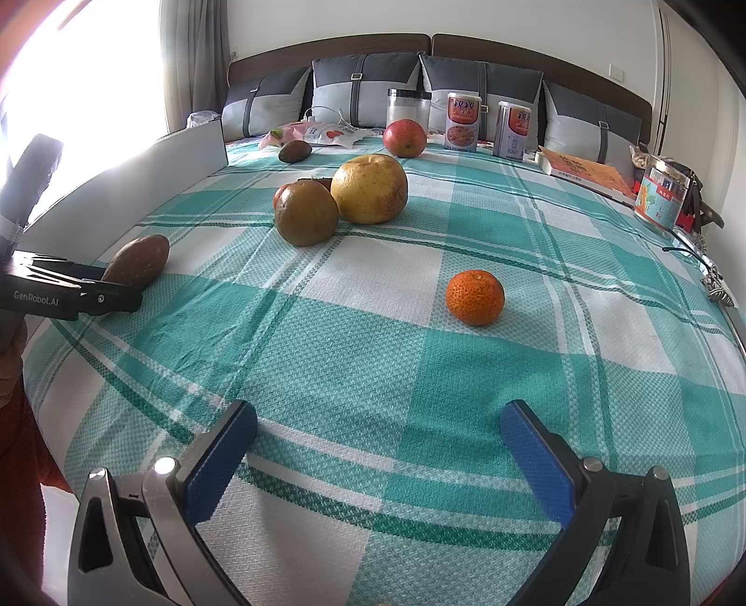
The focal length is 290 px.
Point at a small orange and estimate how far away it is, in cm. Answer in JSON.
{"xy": [475, 297], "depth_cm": 13.4}
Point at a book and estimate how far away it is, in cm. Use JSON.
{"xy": [587, 172], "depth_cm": 39.4}
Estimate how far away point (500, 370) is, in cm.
12.4
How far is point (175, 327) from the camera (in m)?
0.14
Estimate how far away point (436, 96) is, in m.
0.98
